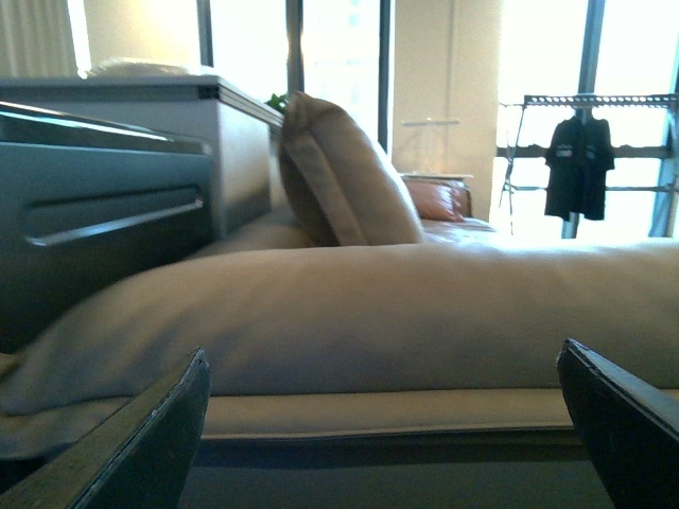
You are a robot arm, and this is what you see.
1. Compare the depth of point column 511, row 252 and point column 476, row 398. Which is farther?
Point column 511, row 252
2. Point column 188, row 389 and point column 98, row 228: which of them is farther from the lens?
Point column 98, row 228
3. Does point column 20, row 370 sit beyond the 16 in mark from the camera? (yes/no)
No
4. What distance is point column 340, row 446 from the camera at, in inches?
12.0 in
